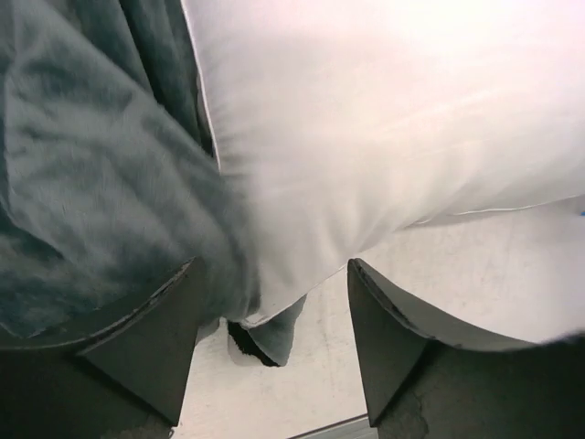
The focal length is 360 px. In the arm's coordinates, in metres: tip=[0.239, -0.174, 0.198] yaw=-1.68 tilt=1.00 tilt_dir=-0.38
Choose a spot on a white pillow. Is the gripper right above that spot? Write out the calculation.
White pillow: at (368, 118)
Spot straight below the gripper: (242, 259)
Offset right in the picture ≈ 0.057 m
Offset up in the picture ≈ 0.077 m
Picture right, in the arm's axes = (cos(yaw), sin(yaw)) = (cos(-1.68), sin(-1.68)) = (-0.109, -0.994)
Picture up, in the arm's axes = (-sin(yaw), cos(yaw)) = (0.994, -0.109)
Move = offset right × picture right + offset up × picture up = 0.057 × (-0.109, -0.994) + 0.077 × (0.994, -0.109) = (0.070, -0.065) m
New position = tip + move = (0.239, -0.174) + (0.070, -0.065) = (0.309, -0.239) m
Distance to move = √(0.070² + (-0.065)²) = 0.096 m
Lined up (within 0.02 m)? 0.096 ≥ 0.02, so no
